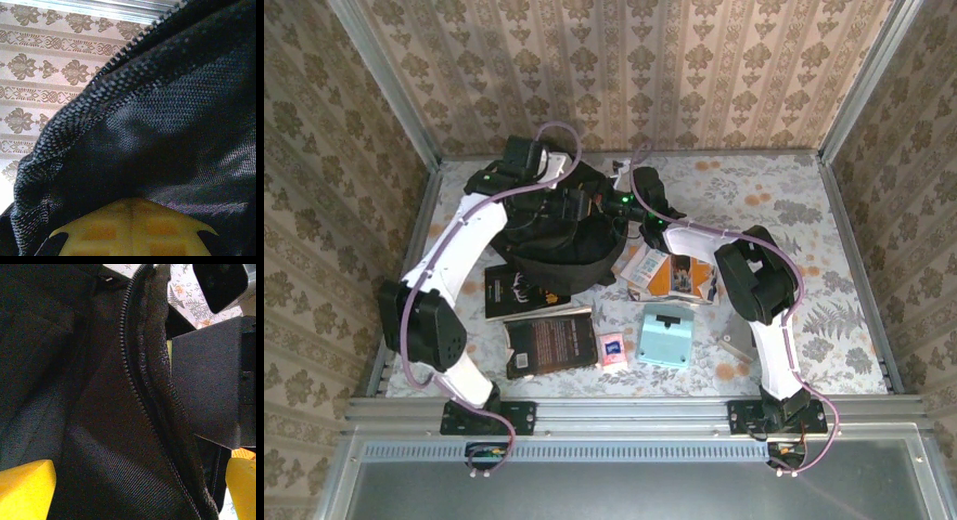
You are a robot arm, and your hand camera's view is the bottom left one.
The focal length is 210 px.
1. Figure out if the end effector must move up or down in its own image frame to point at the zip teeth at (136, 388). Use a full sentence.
For the jaws to point directly at the zip teeth at (136, 388), the camera frame direction is up.
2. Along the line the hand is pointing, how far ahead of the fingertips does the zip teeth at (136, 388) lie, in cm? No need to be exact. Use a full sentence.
The gripper's remaining advance to be level with the zip teeth at (136, 388) is 1 cm.
